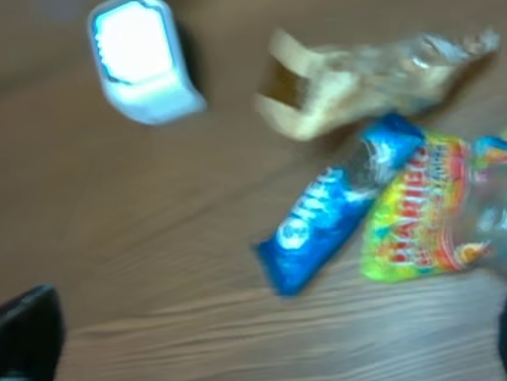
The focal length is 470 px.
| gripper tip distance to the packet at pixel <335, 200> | 0.334 metres. |
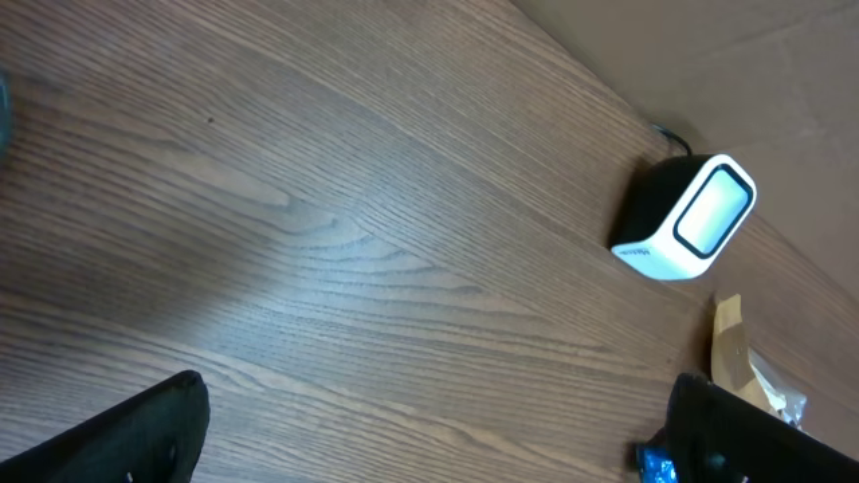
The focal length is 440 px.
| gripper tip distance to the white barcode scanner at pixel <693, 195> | 0.410 metres. |
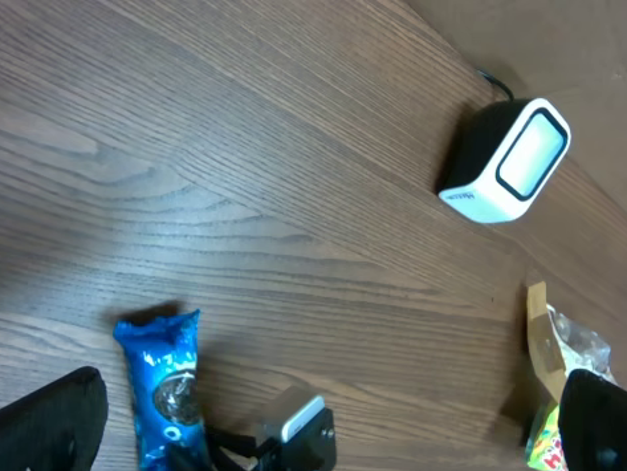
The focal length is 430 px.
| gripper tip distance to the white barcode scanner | 0.397 metres. |
